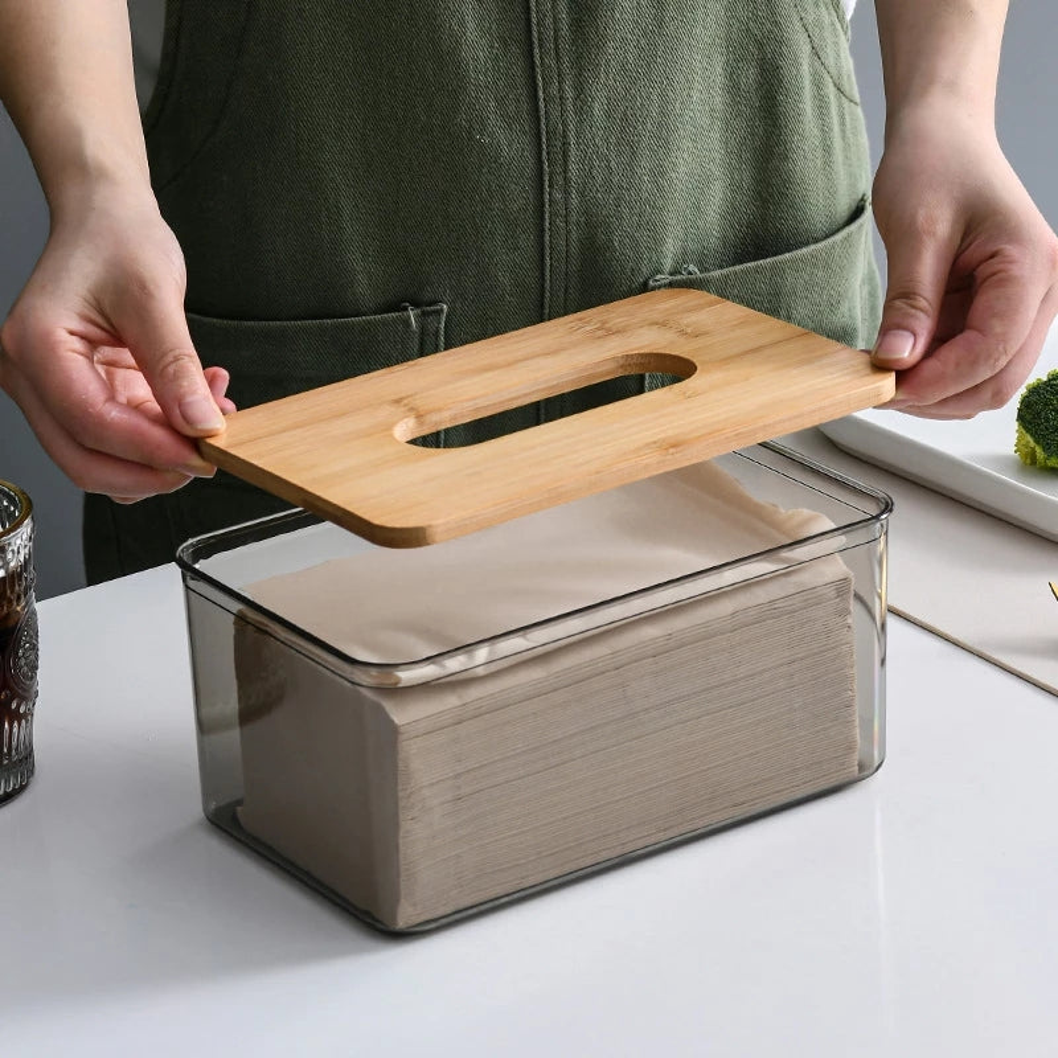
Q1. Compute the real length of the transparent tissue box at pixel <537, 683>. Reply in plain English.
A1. That's around 207 millimetres.

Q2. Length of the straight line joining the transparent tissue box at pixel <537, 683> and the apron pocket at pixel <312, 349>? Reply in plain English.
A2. That's roughly 385 millimetres.

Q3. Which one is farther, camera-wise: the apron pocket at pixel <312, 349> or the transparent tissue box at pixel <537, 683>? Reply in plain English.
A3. The apron pocket sits farther back.

